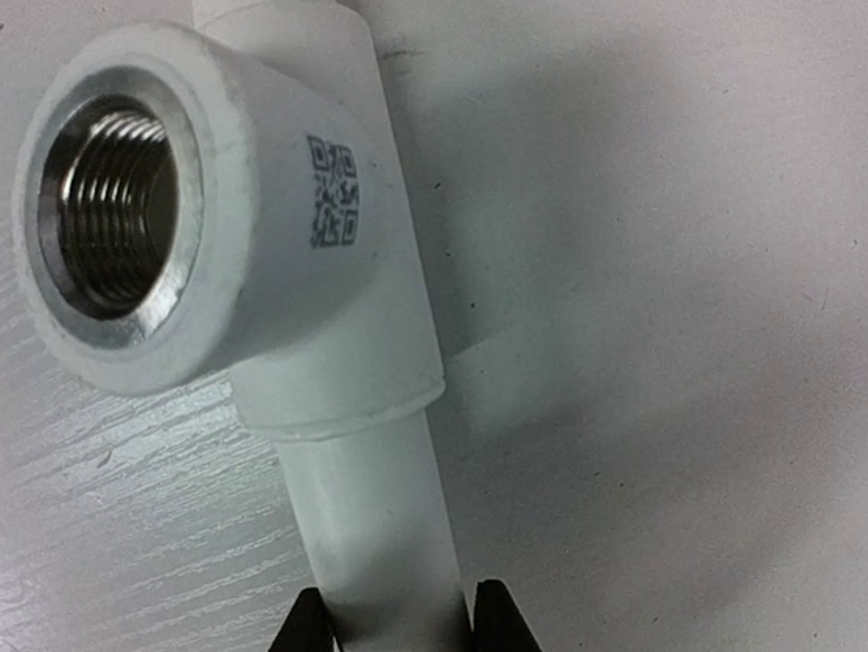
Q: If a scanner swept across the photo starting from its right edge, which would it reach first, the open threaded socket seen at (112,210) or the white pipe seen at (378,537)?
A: the white pipe
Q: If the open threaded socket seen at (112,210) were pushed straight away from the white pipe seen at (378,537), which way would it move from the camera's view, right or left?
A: left
